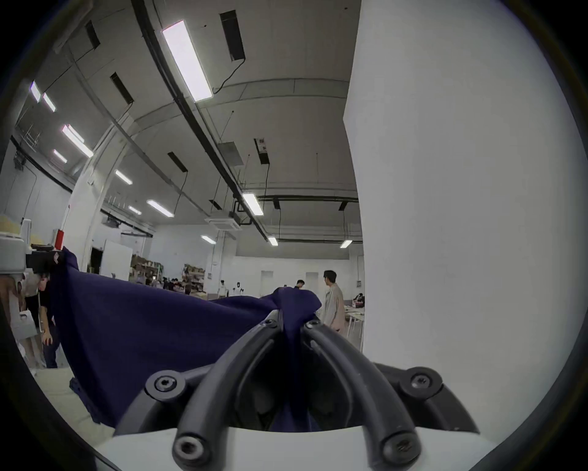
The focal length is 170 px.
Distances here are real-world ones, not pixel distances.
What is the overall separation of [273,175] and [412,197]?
20.001 ft

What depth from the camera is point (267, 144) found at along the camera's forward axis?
15.538 ft

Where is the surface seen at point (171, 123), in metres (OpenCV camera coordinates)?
(-3.451, -3.181, 3.447)

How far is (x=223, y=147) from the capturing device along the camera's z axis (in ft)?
15.536

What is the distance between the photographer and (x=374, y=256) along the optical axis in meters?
0.948

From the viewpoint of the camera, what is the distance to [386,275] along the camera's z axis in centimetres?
77.6

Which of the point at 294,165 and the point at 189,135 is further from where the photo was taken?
the point at 294,165

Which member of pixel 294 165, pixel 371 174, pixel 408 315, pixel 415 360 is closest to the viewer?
pixel 415 360

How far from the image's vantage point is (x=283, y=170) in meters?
5.877

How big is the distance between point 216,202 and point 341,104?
6.921 metres

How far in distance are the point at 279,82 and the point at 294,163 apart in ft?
9.423

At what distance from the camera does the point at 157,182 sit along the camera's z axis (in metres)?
5.980

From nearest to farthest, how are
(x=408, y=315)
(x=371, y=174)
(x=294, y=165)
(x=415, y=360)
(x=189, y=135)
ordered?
1. (x=415, y=360)
2. (x=408, y=315)
3. (x=371, y=174)
4. (x=189, y=135)
5. (x=294, y=165)

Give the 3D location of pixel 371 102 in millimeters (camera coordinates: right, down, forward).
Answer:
(493, -854, 832)

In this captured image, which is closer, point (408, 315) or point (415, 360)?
point (415, 360)

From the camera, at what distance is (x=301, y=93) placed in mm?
2943

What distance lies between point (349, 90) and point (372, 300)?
1743mm

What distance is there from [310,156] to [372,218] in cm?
481.0

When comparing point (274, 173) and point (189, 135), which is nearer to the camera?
point (189, 135)

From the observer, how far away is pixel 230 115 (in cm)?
361.3

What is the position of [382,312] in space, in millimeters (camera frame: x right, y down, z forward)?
(454, 396, 772)

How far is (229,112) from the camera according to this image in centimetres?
351.0

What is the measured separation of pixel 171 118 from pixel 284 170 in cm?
408.7
